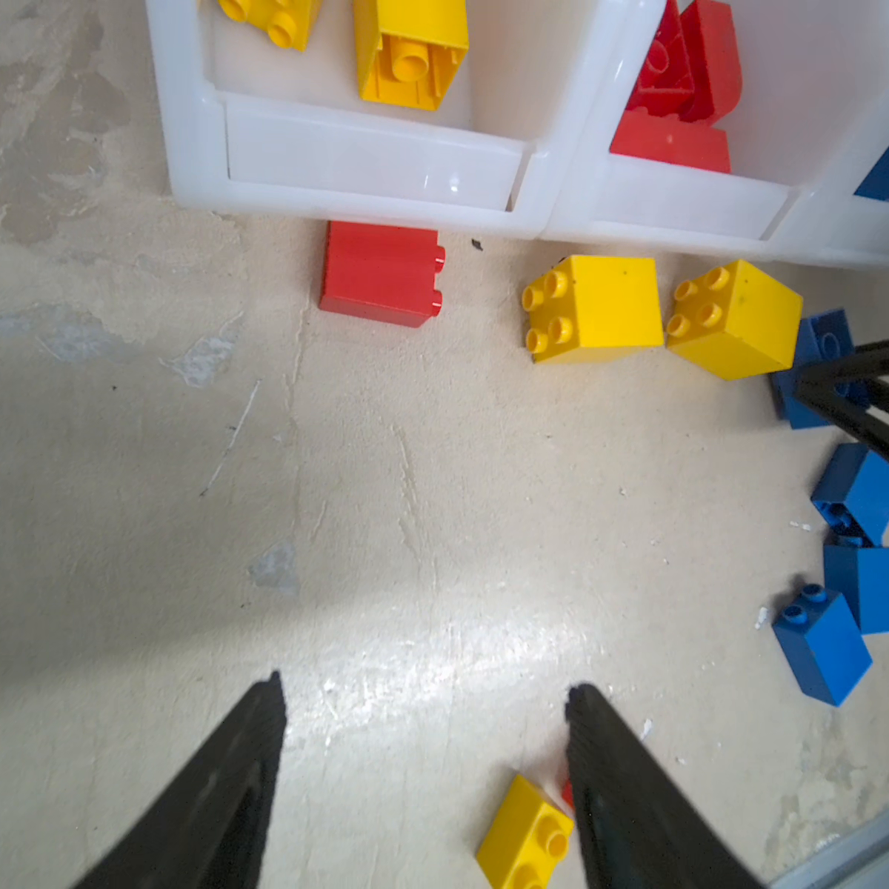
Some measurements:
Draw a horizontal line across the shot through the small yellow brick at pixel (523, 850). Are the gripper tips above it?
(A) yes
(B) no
A
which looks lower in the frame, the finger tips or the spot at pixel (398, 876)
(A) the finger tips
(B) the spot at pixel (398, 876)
B
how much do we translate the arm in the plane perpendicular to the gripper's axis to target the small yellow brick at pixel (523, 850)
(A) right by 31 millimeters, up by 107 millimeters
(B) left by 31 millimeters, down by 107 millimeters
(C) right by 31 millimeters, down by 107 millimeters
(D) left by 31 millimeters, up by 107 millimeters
C
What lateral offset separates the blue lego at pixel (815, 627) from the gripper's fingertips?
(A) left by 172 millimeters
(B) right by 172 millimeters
B
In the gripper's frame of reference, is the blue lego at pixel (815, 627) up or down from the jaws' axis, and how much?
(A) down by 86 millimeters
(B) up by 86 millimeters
A
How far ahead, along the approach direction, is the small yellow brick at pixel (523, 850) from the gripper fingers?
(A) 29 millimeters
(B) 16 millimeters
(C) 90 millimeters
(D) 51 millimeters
A
